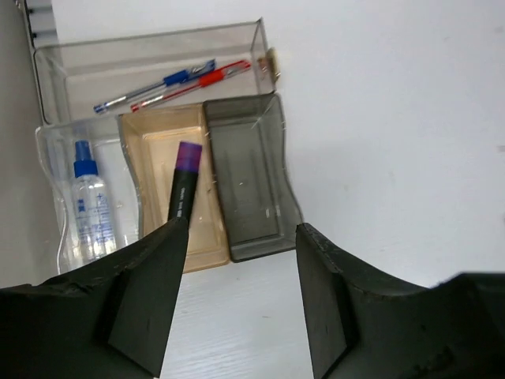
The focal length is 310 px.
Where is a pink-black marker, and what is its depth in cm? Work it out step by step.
Pixel: (190, 151)
Edge pixels: (173, 180), (196, 183)
Size in the image = sqrt((196 - 173)**2 + (183 - 180)**2) = 23 px
Real size ~ 2.6 cm
Distance from the camera = focal length * real size / size in the image = 310 * 2.6 / 23 = 35.0 cm
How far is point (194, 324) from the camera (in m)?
0.35
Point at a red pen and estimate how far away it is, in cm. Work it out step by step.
Pixel: (226, 71)
Edge pixels: (131, 108), (249, 63)
Size in the image = sqrt((249 - 131)**2 + (108 - 63)**2) = 126 px
Real size ~ 14.8 cm
Distance from the camera = focal length * real size / size in the image = 310 * 14.8 / 126 = 36.4 cm
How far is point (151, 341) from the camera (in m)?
0.10
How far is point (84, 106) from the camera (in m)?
0.35
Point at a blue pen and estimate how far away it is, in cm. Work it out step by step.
Pixel: (190, 74)
Edge pixels: (93, 109), (215, 64)
Size in the image = sqrt((215 - 93)**2 + (109 - 64)**2) = 130 px
Real size ~ 14.7 cm
Distance from the camera = focal length * real size / size in the image = 310 * 14.7 / 130 = 35.1 cm
